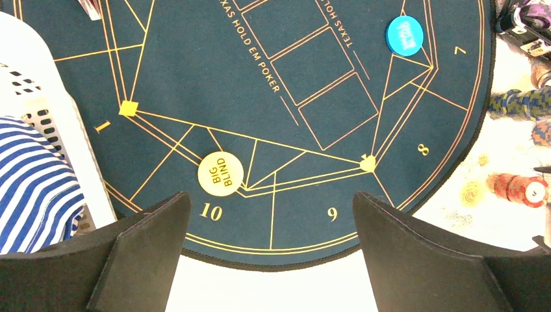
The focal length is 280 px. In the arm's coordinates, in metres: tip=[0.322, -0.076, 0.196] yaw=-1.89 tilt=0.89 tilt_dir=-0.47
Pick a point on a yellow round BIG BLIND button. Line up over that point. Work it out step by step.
Yellow round BIG BLIND button: at (221, 167)
Where the gripper would land: (245, 174)
Offset right in the image ≈ -0.028 m
Offset up in the image ≈ 0.009 m
Image right, in the arm's axes = (cos(yaw), sin(yaw)) = (cos(-1.89), sin(-1.89)) = (-0.314, -0.949)
Image up, in the arm's axes = (-sin(yaw), cos(yaw)) = (0.949, -0.314)
Move = offset right * image right + offset up * image up = -0.028 * (-0.314, -0.949) + 0.009 * (0.949, -0.314) = (0.017, 0.024) m
Target = tip + move = (0.322, -0.076) + (0.017, 0.024) = (0.339, -0.052) m
Length of the move = sqrt(0.017^2 + 0.024^2) = 0.029 m
Lined up to begin with (within 0.02 m)? 0.029 >= 0.02, so no
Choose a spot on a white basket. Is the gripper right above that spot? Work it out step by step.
White basket: at (35, 97)
Where the gripper would land: (245, 174)
Offset right in the image ≈ -0.213 m
Offset up in the image ≈ 0.079 m
Image right, in the arm's axes = (cos(yaw), sin(yaw)) = (cos(-1.89), sin(-1.89)) = (-0.314, -0.949)
Image up, in the arm's axes = (-sin(yaw), cos(yaw)) = (0.949, -0.314)
Move = offset right * image right + offset up * image up = -0.213 * (-0.314, -0.949) + 0.079 * (0.949, -0.314) = (0.142, 0.177) m
Target = tip + move = (0.322, -0.076) + (0.142, 0.177) = (0.464, 0.101) m
Length of the move = sqrt(0.142^2 + 0.177^2) = 0.227 m
Lined up (within 0.02 m)? 0.227 >= 0.02, so no
